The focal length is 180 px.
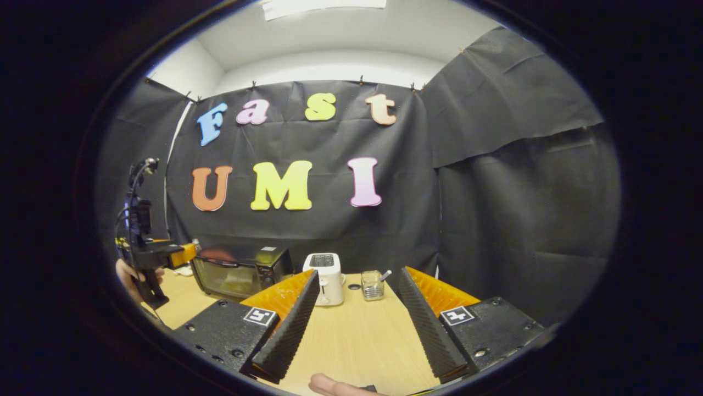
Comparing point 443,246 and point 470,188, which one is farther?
point 443,246

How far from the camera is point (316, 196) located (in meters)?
0.93

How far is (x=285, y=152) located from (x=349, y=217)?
21.70 inches

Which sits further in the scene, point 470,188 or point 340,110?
point 340,110

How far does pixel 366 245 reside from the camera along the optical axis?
94.2cm

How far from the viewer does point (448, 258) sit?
0.88 metres

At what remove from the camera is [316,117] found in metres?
0.94

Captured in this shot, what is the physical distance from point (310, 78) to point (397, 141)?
828mm

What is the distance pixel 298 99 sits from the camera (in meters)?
0.93

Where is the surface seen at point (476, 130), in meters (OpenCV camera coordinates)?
(0.569, -0.377, 0.606)

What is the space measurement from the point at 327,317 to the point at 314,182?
73.2 centimetres

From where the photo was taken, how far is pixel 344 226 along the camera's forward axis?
3.042 feet

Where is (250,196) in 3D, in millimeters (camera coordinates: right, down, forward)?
(-570, -34, 867)

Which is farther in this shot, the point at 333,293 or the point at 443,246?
the point at 443,246

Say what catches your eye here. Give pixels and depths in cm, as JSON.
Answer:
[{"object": "toaster", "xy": [325, 278], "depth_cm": 50.6}]

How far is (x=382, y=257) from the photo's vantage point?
947mm

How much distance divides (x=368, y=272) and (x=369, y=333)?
0.33 meters

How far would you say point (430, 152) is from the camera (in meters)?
1.01
